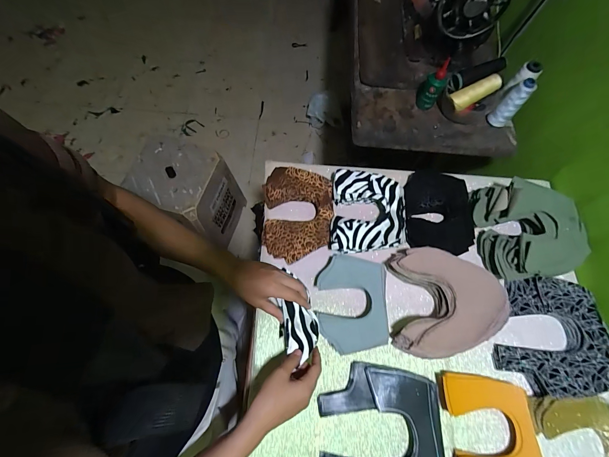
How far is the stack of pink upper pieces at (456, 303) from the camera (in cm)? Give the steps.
Edge pixels: (385, 262), (508, 317)
Actual size ≈ 23.0 cm
Apparent size = √((508 − 385)² + (317 − 262)²) = 135 px
Focal length ≈ 290 px
Depth = focal length × actual size ÷ apparent size = 290 × 23.0 ÷ 135 = 49.4 cm
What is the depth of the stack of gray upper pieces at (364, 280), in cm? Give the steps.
Edge pixels: (346, 254), (346, 354)
Actual size ≈ 17.5 cm
Apparent size = 354 − 254 = 100 px
Depth = focal length × actual size ÷ apparent size = 290 × 17.5 ÷ 100 = 50.8 cm
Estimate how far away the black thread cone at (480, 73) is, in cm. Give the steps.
Edge pixels: (446, 86), (505, 59)
Actual size ≈ 14.6 cm
Apparent size = √((505 − 446)² + (86 − 59)²) = 65 px
Depth = focal length × actual size ÷ apparent size = 290 × 14.6 ÷ 65 = 65.1 cm
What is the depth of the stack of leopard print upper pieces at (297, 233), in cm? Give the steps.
Edge pixels: (291, 166), (291, 263)
Actual size ≈ 19.0 cm
Apparent size = 263 − 166 = 97 px
Depth = focal length × actual size ÷ apparent size = 290 × 19.0 ÷ 97 = 56.8 cm
